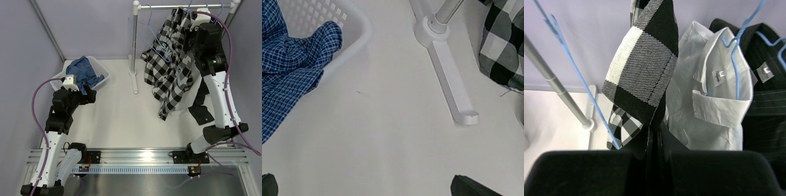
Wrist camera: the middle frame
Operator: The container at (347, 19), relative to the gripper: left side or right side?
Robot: That's left.
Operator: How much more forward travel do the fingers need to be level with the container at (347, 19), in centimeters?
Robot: Roughly 29.9 cm ahead of the tips.
